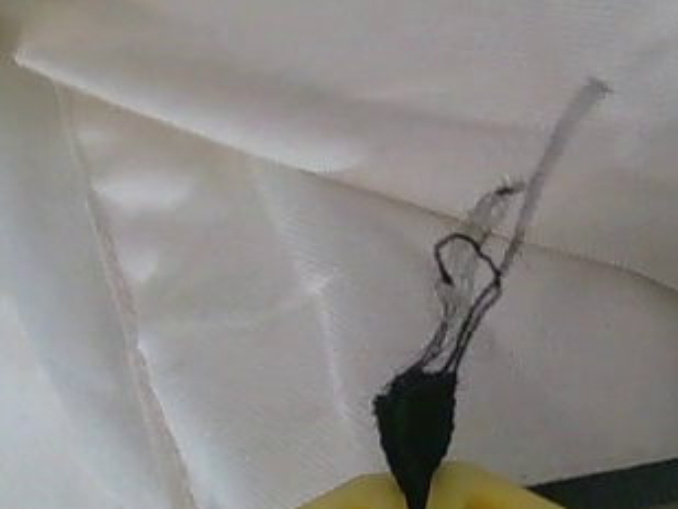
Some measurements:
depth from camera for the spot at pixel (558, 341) The depth is 16.4 cm.
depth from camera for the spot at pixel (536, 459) The depth is 16.2 cm.
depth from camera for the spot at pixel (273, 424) The depth is 17.8 cm.
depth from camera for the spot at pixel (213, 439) The depth is 18.3 cm.
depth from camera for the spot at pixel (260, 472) The depth is 17.8 cm.
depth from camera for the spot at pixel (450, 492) The depth is 8.6 cm.
